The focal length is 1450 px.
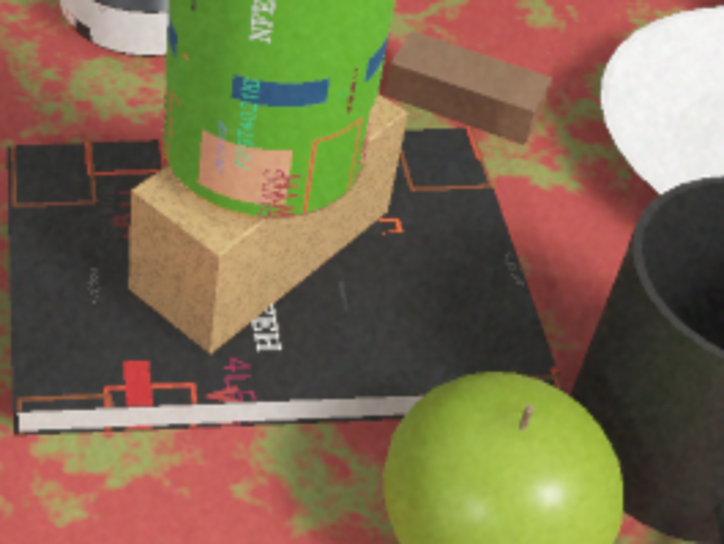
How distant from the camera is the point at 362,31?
1.507ft

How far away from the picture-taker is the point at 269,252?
21.02 inches

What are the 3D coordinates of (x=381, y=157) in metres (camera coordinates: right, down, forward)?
(0.007, -0.044, 0.566)

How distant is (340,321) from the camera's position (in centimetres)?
56.4

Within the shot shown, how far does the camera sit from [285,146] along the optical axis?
48.4 cm

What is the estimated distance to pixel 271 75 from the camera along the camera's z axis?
45.9 centimetres

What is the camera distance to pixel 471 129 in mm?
643

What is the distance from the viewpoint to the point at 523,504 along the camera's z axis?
0.47 m

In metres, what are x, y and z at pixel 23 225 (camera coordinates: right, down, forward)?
(-0.135, -0.018, 0.573)

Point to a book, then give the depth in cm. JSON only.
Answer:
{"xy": [296, 354], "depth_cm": 55.1}

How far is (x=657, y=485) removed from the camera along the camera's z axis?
0.53 meters
